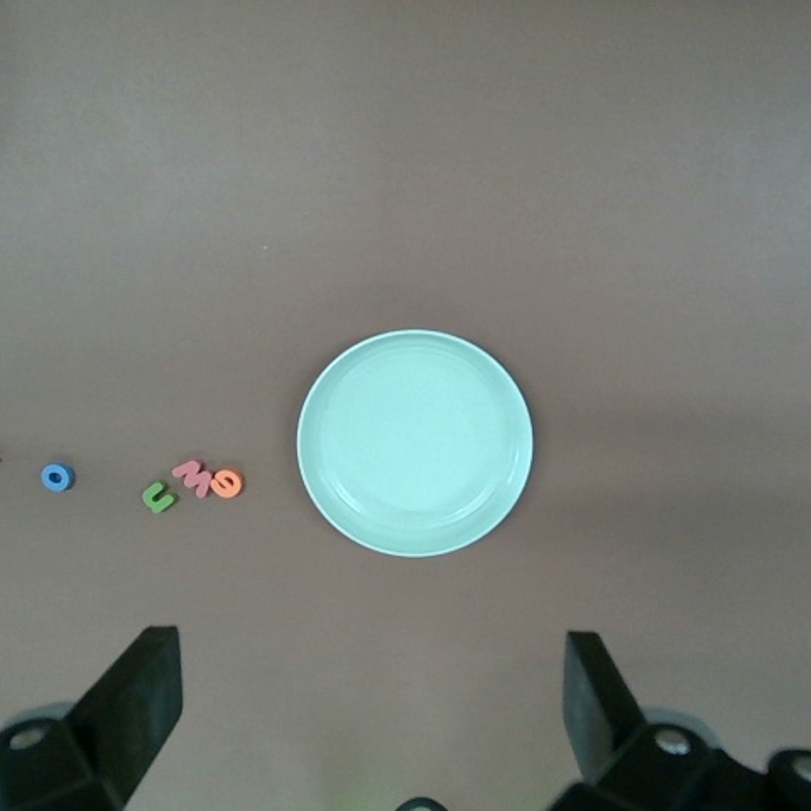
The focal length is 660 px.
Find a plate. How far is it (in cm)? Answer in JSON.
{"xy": [414, 431], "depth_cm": 56.8}
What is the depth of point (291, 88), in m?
0.51
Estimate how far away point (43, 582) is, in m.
0.61
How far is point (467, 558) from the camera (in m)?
0.60
